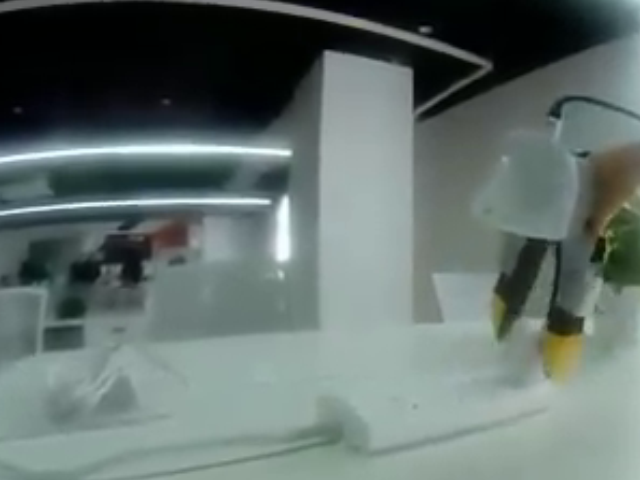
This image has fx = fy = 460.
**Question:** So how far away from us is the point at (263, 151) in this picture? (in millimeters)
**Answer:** It's roughly 4248 mm from the lens.

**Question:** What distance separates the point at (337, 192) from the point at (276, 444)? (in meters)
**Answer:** 2.623 m or so.

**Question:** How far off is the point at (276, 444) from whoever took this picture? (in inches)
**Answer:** About 12.2 in from the camera.

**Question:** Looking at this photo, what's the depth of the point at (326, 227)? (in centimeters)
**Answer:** Around 285.0 cm.

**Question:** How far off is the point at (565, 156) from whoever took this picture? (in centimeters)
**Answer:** 28.0 cm or so.

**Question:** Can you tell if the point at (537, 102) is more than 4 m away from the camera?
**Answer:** No

